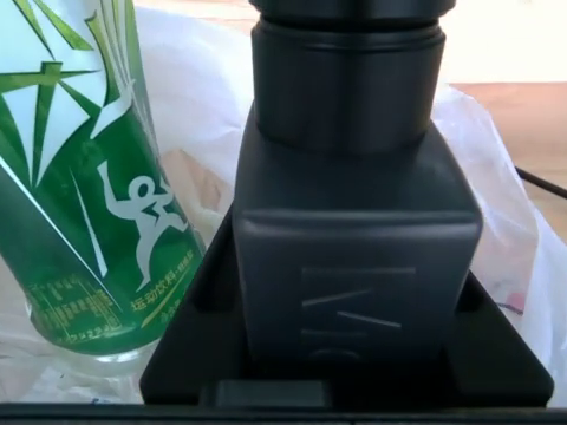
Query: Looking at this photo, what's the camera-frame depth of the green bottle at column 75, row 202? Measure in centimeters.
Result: It's 10.9 centimeters away.
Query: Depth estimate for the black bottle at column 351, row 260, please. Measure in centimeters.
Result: Estimated at 5.8 centimeters.
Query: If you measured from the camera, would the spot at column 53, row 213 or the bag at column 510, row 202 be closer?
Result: Closer: the spot at column 53, row 213
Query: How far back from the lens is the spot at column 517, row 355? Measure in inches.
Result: Around 2.8 inches.
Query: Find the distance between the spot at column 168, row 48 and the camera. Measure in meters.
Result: Depth: 0.190 meters.
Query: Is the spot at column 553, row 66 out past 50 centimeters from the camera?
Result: no
